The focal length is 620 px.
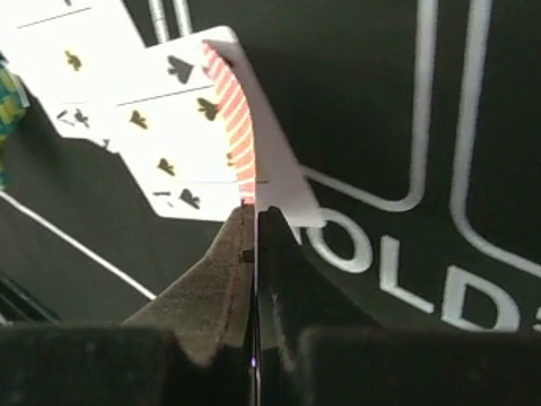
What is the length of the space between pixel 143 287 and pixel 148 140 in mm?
113

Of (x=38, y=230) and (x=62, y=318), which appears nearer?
(x=38, y=230)

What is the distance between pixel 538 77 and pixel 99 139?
0.557 ft

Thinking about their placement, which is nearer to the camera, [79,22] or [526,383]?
[526,383]

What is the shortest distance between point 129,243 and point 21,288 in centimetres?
25.6

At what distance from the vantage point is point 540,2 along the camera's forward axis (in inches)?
3.84

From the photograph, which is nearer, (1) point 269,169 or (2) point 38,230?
(1) point 269,169

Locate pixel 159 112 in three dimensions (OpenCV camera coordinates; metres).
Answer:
(-0.035, -0.029, 0.193)

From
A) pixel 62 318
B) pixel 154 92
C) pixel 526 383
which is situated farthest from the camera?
pixel 62 318

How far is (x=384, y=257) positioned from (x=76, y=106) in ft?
0.431

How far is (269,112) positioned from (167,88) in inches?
1.58

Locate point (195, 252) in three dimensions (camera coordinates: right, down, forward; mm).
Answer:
(-29, 19, 241)

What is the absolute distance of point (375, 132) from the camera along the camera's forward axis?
0.459 feet

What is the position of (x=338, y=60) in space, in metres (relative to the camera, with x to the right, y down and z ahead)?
(0.015, -0.031, 0.133)

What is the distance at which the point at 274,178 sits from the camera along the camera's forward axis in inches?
6.94

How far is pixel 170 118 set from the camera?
19.2 cm

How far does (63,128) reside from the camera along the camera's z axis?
0.249 m

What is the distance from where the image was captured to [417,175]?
0.140 metres

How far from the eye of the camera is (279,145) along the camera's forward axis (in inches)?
6.50

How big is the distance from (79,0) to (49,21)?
0.025 m

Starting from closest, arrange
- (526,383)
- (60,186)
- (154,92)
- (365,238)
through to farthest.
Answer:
(526,383)
(365,238)
(154,92)
(60,186)

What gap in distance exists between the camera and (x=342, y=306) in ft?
0.291

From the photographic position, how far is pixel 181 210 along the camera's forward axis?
226mm
